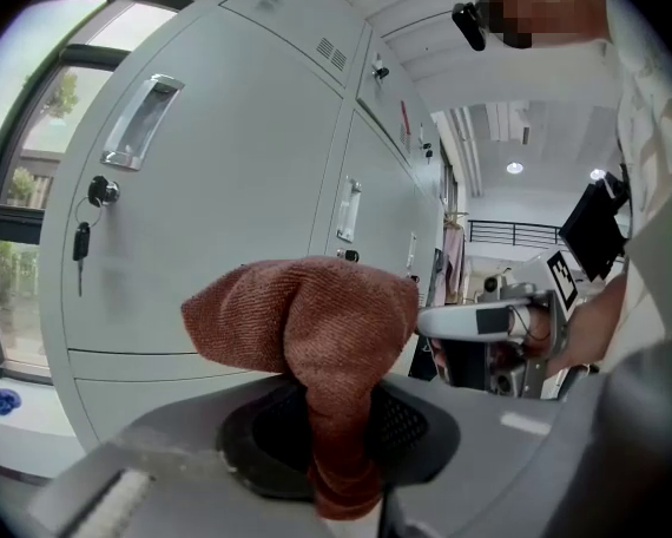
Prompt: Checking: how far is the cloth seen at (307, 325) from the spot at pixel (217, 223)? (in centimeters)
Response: 15 centimeters

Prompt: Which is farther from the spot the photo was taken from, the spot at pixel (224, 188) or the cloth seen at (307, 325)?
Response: The spot at pixel (224, 188)

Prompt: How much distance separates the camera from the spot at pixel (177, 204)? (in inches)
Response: 5 inches

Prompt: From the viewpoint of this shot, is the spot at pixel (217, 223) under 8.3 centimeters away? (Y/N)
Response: N

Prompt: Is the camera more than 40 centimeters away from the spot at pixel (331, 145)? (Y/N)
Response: N

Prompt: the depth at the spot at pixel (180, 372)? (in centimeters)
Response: 13 centimeters

